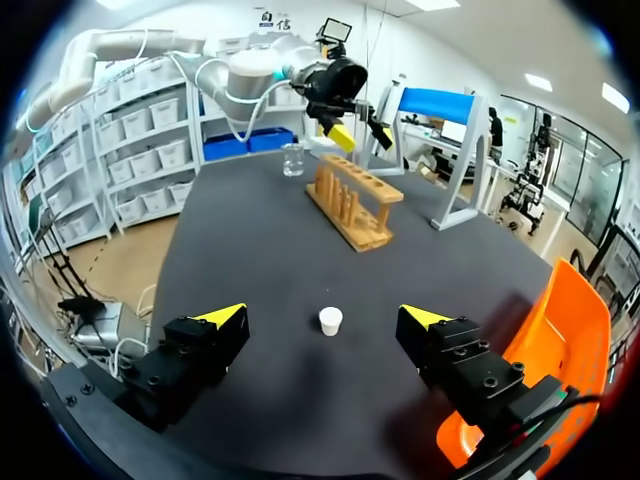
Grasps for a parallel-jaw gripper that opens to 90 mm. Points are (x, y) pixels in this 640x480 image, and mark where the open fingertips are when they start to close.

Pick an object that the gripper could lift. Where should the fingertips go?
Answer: [[309, 324], [351, 327]]

